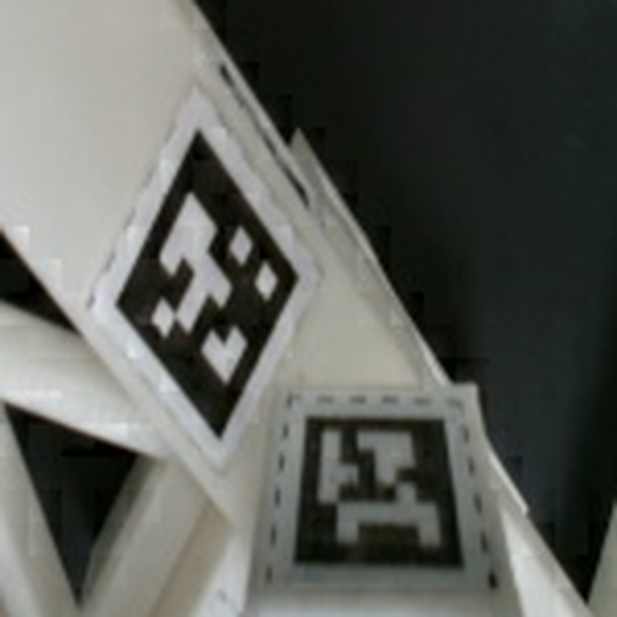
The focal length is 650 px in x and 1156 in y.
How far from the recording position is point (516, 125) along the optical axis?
0.684 feet

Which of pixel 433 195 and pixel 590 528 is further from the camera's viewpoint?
pixel 590 528

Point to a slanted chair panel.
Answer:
(207, 277)

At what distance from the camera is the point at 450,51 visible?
7.98 inches

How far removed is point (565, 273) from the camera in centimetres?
21.8

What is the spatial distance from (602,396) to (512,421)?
33 mm

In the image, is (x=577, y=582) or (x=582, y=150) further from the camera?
(x=577, y=582)

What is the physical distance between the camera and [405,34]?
0.658 ft

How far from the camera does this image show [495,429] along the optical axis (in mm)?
224

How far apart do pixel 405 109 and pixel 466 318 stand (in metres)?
0.05

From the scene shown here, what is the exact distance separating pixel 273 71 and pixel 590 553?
0.15 metres

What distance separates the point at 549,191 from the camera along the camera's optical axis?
0.21 metres

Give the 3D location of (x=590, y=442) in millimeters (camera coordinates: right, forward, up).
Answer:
(101, 229, -27)

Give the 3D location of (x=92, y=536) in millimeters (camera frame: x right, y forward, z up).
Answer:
(-70, 213, -42)

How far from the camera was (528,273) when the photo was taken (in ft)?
0.71

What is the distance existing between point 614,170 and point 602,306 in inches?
1.04

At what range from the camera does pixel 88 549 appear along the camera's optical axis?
0.701 feet
